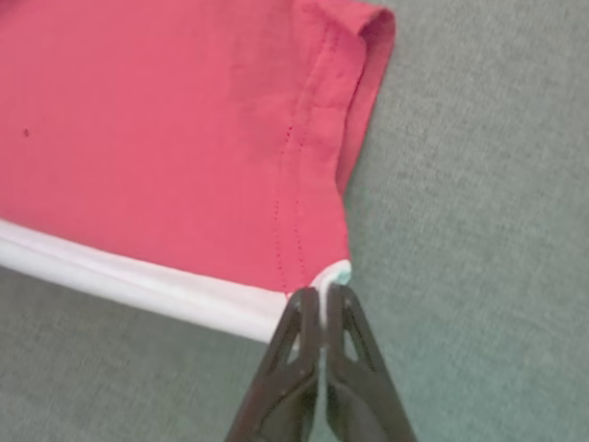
> What's the z-distance of point [548, 64] from the camera? Don't use digits.
Nineteen centimetres.
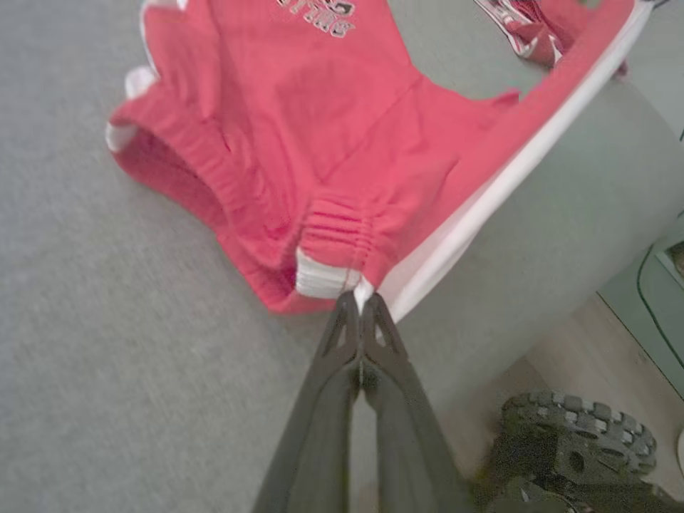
> What's the z-distance of point [171, 46] from the camera? Don't use digits.
Eighteen centimetres.
